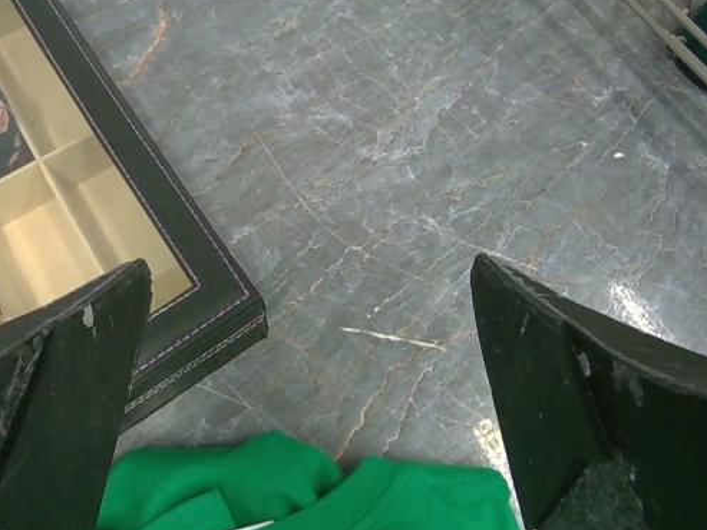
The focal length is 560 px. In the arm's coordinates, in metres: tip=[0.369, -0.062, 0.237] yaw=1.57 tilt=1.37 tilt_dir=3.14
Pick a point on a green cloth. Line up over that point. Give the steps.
Green cloth: at (323, 493)
Where the gripper would land: (320, 402)
Error right in the image: about 0.002 m
Error up in the image: about -0.051 m
Image right, in the arm's axes = (cos(yaw), sin(yaw)) = (cos(1.57), sin(1.57)) = (0.001, 1.000)
Image up, in the arm's axes = (-sin(yaw), cos(yaw)) = (-1.000, 0.001)
Move = error right * image right + error up * image up = 0.002 * (0.001, 1.000) + (-0.051) * (-1.000, 0.001) = (0.051, 0.002) m
Target = tip + move = (0.369, -0.062) + (0.051, 0.002) = (0.420, -0.060) m
Distance to move = sqrt(0.051^2 + 0.002^2) = 0.051 m
Lined up already (within 0.02 m)? 0.051 >= 0.02, so no
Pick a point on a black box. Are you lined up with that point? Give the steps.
Black box: at (201, 278)
Where the gripper would land: (320, 402)
Error right in the image: about -0.062 m
Error up in the image: about 0.052 m
Image right, in the arm's axes = (cos(yaw), sin(yaw)) = (cos(1.57), sin(1.57)) = (0.001, 1.000)
Image up, in the arm's axes = (-sin(yaw), cos(yaw)) = (-1.000, 0.001)
Move = error right * image right + error up * image up = -0.062 * (0.001, 1.000) + 0.052 * (-1.000, 0.001) = (-0.052, -0.062) m
Target = tip + move = (0.369, -0.062) + (-0.052, -0.062) = (0.317, -0.124) m
Distance to move = sqrt((-0.052)^2 + (-0.062)^2) = 0.081 m
Lined up (within 0.02 m)? 0.081 >= 0.02, so no
